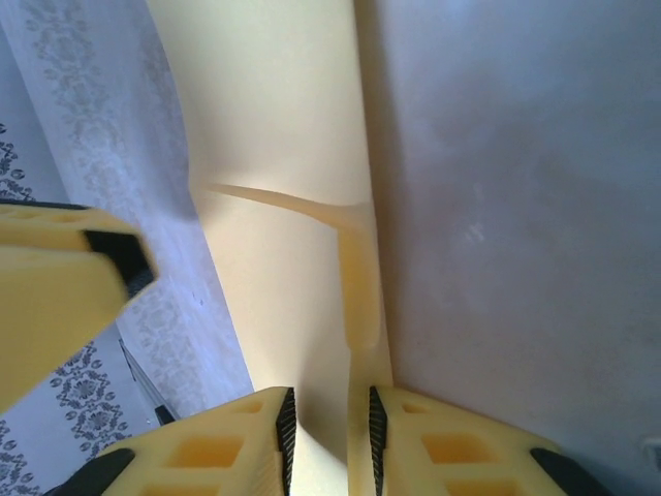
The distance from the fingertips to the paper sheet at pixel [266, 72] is 7.6cm.
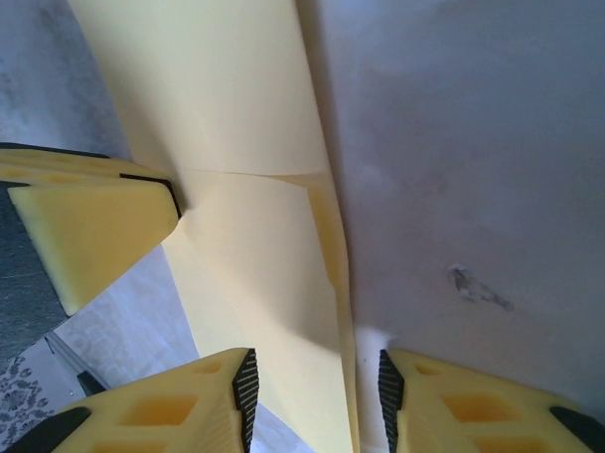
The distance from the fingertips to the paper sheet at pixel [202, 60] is 7.8cm.
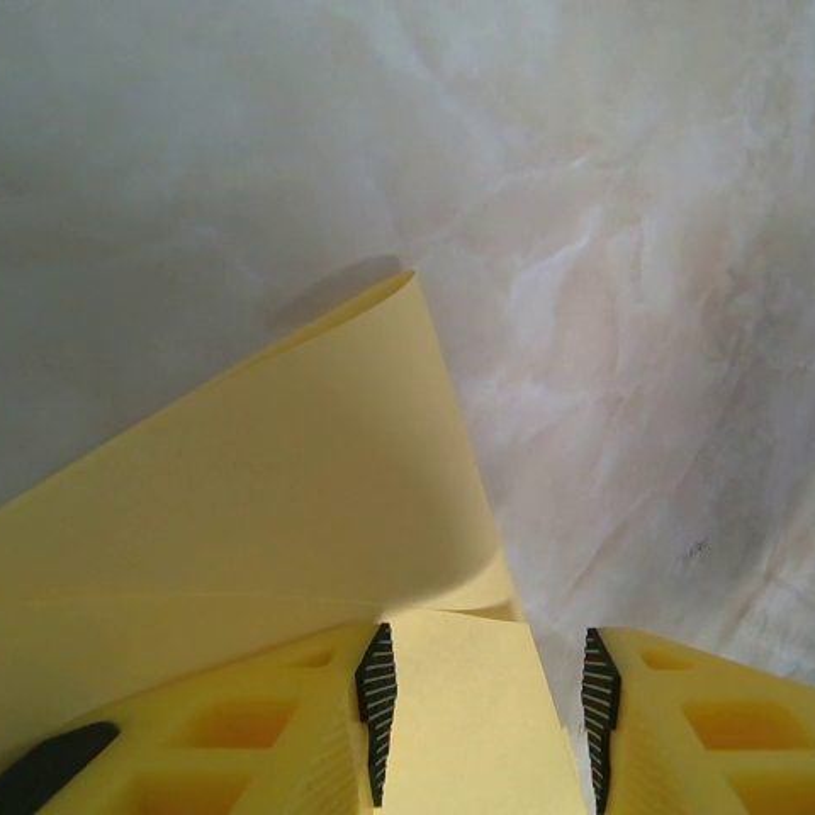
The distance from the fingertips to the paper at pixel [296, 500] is 3.6cm.
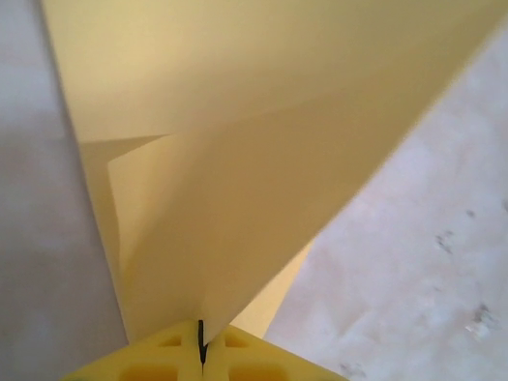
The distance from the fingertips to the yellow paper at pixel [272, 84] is 7.0cm.
